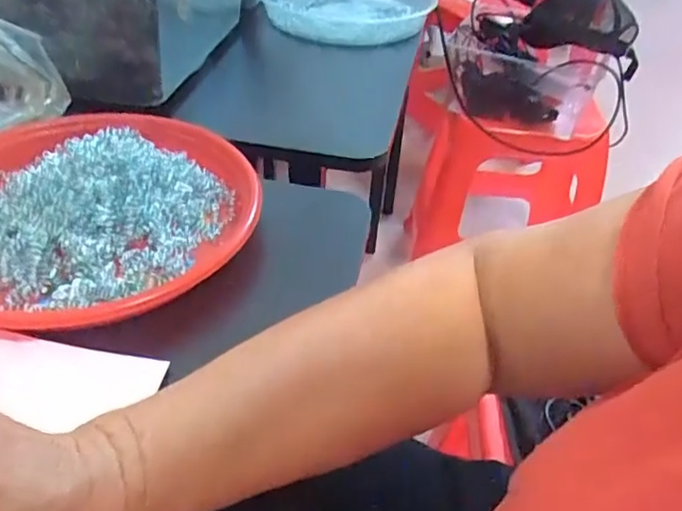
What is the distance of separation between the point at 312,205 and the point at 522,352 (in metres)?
0.236

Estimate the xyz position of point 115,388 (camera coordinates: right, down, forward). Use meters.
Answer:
(-0.128, 0.075, 0.354)

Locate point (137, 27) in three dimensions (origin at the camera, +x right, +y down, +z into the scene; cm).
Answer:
(-19.1, -21.4, 56.8)

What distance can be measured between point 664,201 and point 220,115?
0.796 m

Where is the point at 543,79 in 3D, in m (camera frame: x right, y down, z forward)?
(0.400, -0.348, 1.196)

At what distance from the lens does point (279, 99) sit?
0.921 metres

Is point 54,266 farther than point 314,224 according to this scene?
No

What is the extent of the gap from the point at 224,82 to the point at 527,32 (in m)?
0.688

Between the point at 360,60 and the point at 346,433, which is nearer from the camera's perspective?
the point at 346,433

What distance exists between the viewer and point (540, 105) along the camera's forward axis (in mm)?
1218

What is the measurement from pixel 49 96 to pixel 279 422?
421 millimetres

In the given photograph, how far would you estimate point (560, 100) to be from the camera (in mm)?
1231

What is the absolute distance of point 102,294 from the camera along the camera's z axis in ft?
1.270

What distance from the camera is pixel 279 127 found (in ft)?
3.303

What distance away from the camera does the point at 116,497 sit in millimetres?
235

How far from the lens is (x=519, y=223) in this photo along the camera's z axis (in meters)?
1.641

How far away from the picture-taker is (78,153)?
16.76 inches

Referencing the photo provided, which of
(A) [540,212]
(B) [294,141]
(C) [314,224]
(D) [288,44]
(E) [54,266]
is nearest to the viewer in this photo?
(E) [54,266]

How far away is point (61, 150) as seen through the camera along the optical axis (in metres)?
0.429

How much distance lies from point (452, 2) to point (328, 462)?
1.761 metres

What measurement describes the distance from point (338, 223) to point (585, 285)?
26.4cm

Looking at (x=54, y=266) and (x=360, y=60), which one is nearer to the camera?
(x=54, y=266)

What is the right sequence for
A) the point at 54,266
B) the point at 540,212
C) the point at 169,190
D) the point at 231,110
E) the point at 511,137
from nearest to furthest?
1. the point at 54,266
2. the point at 169,190
3. the point at 231,110
4. the point at 511,137
5. the point at 540,212
